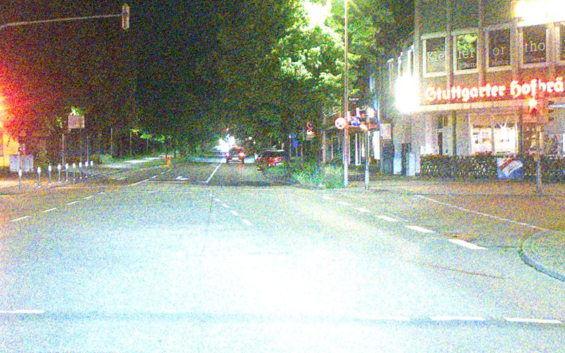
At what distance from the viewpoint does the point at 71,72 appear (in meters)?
57.9

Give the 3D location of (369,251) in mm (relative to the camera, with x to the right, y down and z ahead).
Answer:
(1325, 1089, 13989)

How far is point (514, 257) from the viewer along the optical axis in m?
13.4

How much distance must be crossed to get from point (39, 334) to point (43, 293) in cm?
212

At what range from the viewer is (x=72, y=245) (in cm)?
1404

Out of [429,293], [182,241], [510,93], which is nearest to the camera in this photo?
[429,293]

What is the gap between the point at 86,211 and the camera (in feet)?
71.5

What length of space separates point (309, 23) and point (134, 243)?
25.6 metres

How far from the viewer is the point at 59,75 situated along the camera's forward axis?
60.8 meters

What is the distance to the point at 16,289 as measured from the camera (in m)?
9.48

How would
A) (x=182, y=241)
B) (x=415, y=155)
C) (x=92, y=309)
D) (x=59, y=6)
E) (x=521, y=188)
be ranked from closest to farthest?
(x=92, y=309), (x=182, y=241), (x=521, y=188), (x=415, y=155), (x=59, y=6)

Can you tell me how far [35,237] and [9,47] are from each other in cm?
4671

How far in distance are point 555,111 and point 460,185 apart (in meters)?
6.60

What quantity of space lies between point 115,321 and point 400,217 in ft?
46.5

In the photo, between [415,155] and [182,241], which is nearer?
[182,241]

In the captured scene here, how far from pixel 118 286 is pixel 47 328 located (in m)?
2.27

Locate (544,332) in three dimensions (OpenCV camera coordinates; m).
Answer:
(2.24, 1.28, 7.98)

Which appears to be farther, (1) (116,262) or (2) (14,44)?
(2) (14,44)

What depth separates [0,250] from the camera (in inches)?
519

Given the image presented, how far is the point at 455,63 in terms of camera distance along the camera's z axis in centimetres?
4003

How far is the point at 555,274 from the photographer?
11.7m

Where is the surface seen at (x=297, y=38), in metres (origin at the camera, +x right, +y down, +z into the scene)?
(0.66, -5.75, 39.21)

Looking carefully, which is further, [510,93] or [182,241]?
[510,93]
